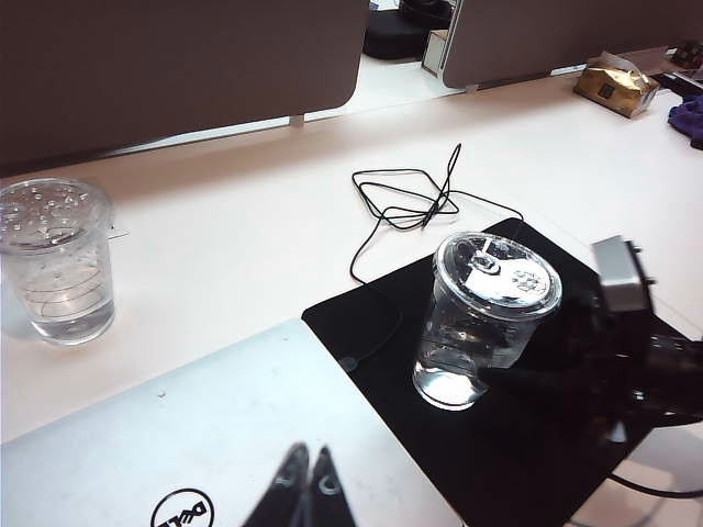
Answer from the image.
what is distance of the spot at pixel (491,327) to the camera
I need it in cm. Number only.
35.3
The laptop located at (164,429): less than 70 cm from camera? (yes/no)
Yes
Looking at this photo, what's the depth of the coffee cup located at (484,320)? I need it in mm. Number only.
348
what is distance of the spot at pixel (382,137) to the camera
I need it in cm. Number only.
81.2
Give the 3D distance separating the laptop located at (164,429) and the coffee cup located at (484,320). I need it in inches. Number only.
9.9
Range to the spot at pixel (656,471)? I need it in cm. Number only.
43.9
